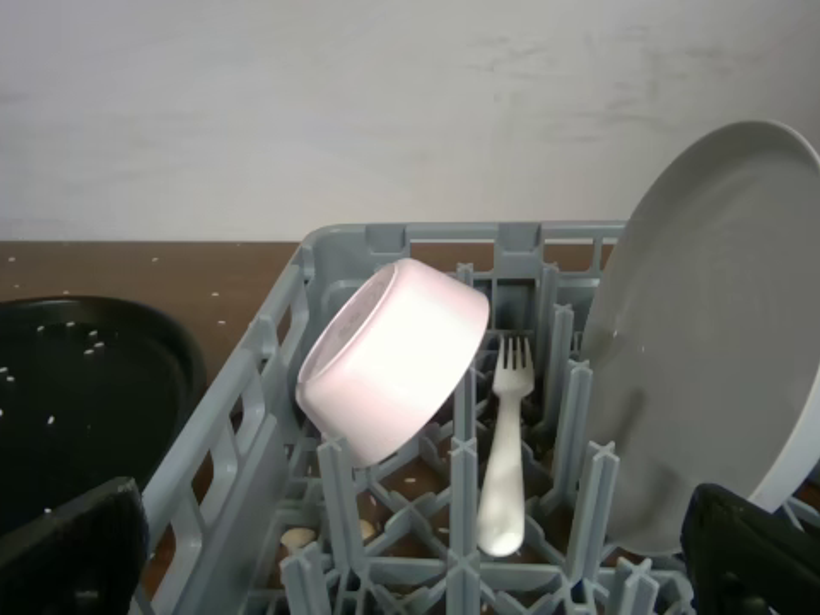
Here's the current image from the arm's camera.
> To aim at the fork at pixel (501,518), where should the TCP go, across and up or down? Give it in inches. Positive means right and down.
(1.7, 4.9)
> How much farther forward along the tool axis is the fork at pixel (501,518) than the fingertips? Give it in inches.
4.8
